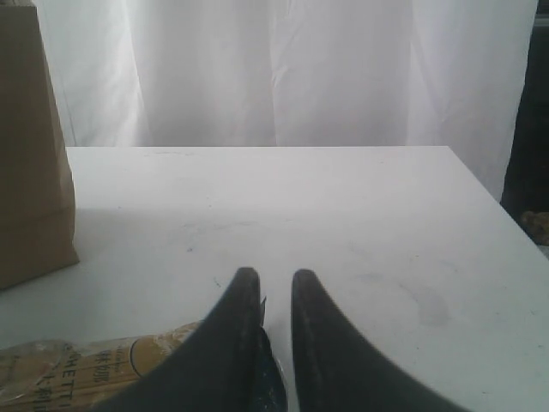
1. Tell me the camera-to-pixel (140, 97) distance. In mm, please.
800 mm
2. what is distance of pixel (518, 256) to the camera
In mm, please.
460 mm
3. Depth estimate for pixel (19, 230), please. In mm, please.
406 mm
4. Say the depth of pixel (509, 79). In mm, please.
736 mm
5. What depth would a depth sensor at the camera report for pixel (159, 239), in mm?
504 mm
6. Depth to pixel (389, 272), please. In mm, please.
440 mm
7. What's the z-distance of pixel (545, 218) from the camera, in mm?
1020 mm
